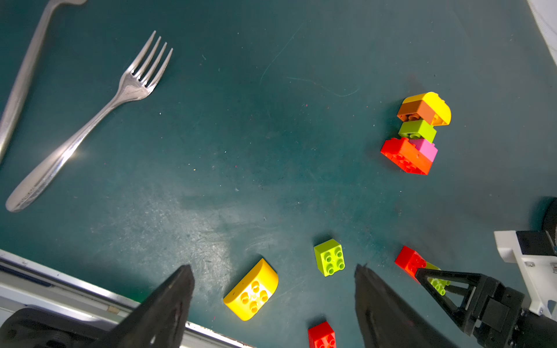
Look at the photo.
wrist-cam TCP alignment to the yellow round-topped plastic brick @ (254,290) (millimetres):
left: 24 / down: 126
wrist-cam TCP alignment to the fork @ (136,87) (millimetres):
left: 135 / up: 68
the lime green brick @ (329,256) side relative to gripper (left/right):
right
camera-to-lime green brick @ (329,256) distance (millimetres):
246
gripper advance to level with the fork @ (136,87) (millimetres):
139
